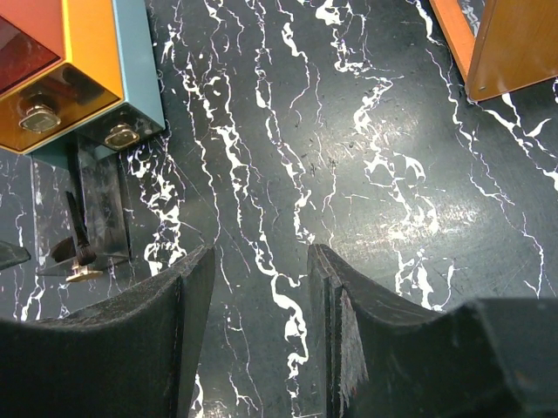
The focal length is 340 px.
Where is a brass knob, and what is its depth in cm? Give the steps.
Position in the image: (120, 137)
Endpoints: (112, 129), (128, 145)
Size in pixels = √((128 − 112)² + (145 − 129)²) = 23 px
True size ≈ 2.9 cm
Distance = focal length × true size ÷ size in pixels = 340 × 2.9 ÷ 23 = 42.9 cm
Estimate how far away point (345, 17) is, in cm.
39.4
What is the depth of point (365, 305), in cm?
7.8
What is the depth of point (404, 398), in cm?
5.4
